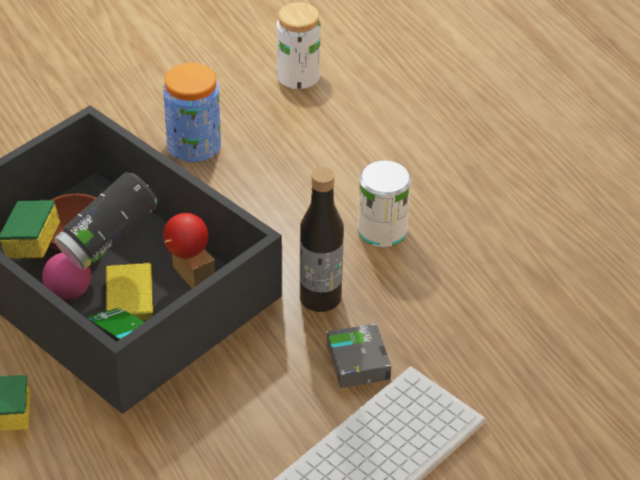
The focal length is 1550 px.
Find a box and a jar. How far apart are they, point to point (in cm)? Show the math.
Box: pixel (358, 355), depth ≈ 208.4 cm
Jar: pixel (192, 112), depth ≈ 232.7 cm
Gap across the image ≈ 42.2 cm
Depth gap = 232.7 - 208.4 = 24.3 cm
Distance = √(gap across the image² + depth gap²) = √(42.2² + 24.3²) = 48.7 cm
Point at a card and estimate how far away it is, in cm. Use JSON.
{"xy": [117, 321], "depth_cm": 210.3}
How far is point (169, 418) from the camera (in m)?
2.038
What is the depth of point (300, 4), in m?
2.485
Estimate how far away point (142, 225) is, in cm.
229.6
